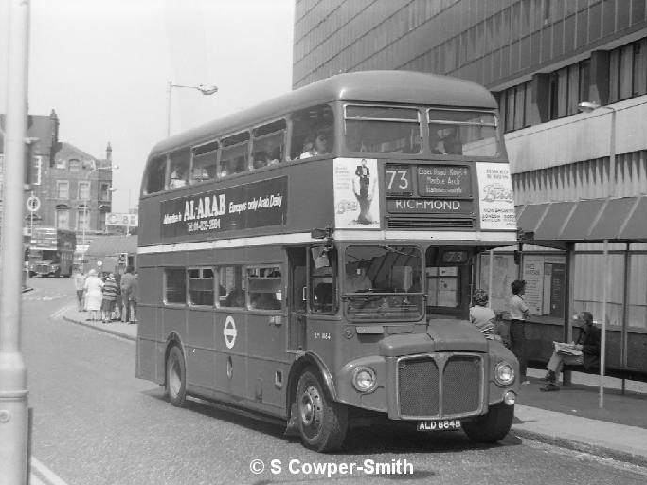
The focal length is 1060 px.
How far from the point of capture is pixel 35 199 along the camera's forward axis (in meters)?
11.0

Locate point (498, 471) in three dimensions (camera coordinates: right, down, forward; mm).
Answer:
(1672, 2182, 10142)

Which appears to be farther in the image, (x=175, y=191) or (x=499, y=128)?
(x=175, y=191)

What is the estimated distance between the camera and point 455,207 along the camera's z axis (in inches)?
457

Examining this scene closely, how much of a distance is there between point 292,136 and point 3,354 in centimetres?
649

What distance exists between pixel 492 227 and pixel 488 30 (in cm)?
2858

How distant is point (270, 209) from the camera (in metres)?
12.7

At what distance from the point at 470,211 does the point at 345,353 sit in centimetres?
215

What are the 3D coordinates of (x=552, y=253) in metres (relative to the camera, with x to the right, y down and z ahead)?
(3.92, 0.19, 18.19)

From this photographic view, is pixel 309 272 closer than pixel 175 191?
Yes

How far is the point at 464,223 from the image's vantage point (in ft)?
38.2

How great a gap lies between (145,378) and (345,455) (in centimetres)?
685

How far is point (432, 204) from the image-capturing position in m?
11.5

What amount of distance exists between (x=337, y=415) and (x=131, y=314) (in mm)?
29645

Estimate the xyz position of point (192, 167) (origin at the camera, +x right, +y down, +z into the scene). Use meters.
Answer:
(-1.88, -1.08, 15.32)

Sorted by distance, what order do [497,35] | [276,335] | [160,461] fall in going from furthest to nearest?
1. [497,35]
2. [276,335]
3. [160,461]

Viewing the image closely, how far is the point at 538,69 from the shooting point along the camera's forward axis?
35.6 meters

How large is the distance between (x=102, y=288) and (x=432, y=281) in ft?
92.6

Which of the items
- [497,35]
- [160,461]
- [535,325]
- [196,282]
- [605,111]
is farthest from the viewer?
[497,35]

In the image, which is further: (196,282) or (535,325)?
(535,325)

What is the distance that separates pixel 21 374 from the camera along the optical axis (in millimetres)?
6195

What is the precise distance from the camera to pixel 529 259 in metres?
19.4

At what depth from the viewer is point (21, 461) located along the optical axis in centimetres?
612
